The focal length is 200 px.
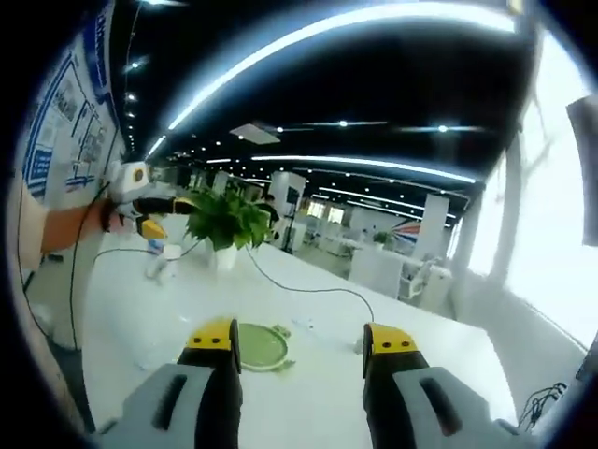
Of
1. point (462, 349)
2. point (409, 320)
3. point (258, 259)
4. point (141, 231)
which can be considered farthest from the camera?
point (258, 259)

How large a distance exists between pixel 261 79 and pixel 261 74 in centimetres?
13.4

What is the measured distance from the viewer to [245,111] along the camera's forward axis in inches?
131.30

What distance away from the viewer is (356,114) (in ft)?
9.403

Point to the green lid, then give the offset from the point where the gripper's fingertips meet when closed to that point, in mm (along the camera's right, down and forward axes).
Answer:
(256,346), offset (-133, 201, 247)

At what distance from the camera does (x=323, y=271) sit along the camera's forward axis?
1.168m

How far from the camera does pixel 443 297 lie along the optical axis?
89.63 inches

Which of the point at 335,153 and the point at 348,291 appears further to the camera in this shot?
the point at 335,153

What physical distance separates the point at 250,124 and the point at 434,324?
4.267m

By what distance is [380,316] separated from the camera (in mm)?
684

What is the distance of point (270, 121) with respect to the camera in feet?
11.841

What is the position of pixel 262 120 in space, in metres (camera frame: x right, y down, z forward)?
(-1.032, -2.339, 3.603)

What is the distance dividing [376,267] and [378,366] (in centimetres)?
150.3

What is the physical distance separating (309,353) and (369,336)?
0.390m

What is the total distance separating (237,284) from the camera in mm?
665

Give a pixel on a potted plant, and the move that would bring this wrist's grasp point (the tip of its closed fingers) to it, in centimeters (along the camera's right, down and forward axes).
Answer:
[224, 224], offset (-32.2, -8.2, 53.7)

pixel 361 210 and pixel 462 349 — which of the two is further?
pixel 361 210

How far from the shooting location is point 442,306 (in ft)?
7.474

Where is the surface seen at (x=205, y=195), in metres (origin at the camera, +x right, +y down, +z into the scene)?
(-0.409, -0.137, 0.677)
